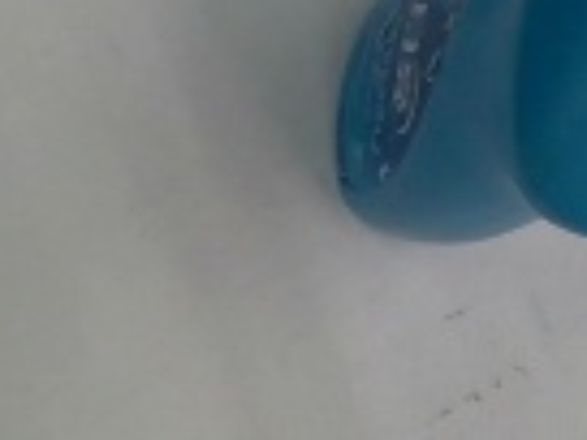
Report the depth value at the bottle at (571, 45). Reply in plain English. It's about 15 centimeters away.
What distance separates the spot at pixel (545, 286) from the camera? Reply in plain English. 32 centimeters.
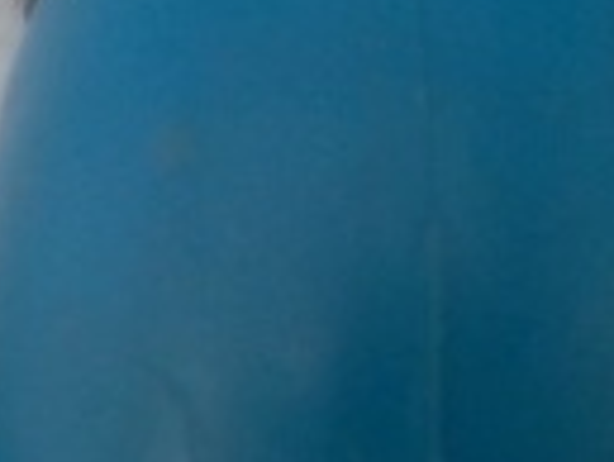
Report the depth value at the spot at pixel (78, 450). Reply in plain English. It's about 7 centimeters away.
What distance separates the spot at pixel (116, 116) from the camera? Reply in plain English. 7 centimeters.
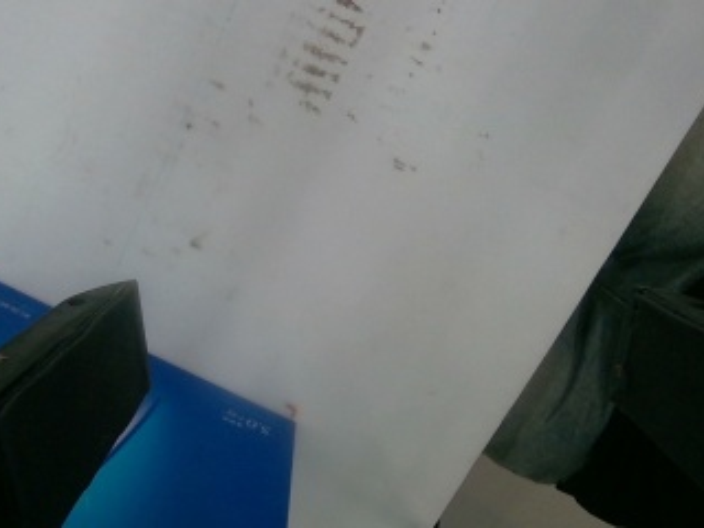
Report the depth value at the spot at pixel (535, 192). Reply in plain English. It's about 33 centimeters away.
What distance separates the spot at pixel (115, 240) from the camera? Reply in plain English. 31 centimeters.
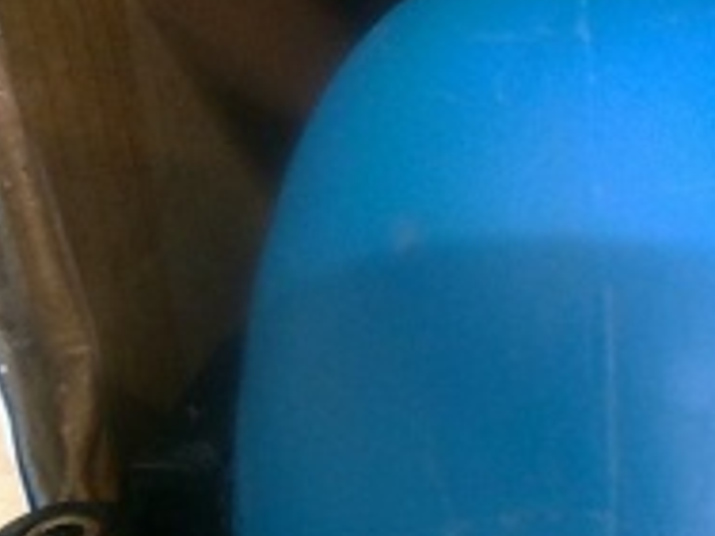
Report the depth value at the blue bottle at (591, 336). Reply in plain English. It's about 6 centimeters away.
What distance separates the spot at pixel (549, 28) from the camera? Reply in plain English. 7 centimeters.
